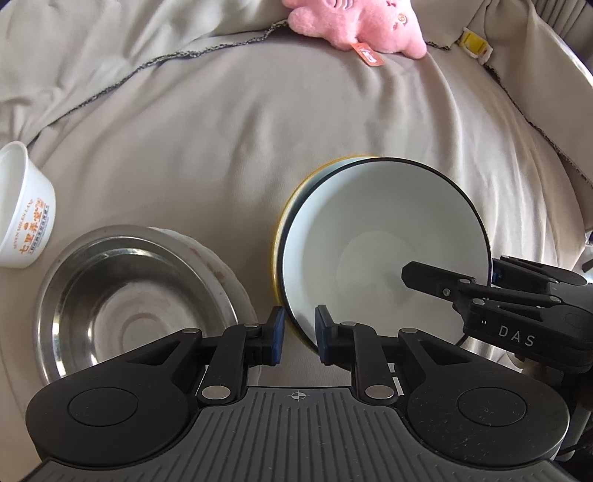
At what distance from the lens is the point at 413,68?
0.36m

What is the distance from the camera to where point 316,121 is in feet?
0.96

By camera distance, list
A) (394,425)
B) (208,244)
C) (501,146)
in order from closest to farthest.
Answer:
(394,425) < (208,244) < (501,146)

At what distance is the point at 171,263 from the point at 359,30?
410 mm

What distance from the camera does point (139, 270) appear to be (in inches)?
7.52

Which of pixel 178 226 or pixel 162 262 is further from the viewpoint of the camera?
pixel 178 226

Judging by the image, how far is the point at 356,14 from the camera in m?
0.29

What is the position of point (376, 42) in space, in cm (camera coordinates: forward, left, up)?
(33.6, -12.4, 31.6)

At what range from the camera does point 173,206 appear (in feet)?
0.81

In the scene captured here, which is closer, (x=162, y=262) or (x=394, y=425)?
(x=394, y=425)

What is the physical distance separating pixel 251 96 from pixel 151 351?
300 millimetres

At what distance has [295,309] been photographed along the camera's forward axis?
0.14m

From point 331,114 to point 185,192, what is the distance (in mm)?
186

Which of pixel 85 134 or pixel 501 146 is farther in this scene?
pixel 501 146

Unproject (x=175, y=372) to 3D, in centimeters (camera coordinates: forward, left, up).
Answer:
(6.9, 3.5, -3.7)

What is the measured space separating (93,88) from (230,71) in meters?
0.21

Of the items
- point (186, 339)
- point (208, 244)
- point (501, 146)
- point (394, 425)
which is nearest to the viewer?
point (394, 425)

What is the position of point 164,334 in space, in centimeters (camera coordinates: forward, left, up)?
(19.7, 10.7, -7.2)

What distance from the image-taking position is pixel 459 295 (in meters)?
0.13

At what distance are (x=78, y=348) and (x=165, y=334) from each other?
0.09 metres

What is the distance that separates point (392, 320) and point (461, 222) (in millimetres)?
78

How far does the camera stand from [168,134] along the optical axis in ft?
0.87

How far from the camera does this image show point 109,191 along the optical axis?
24.1 cm
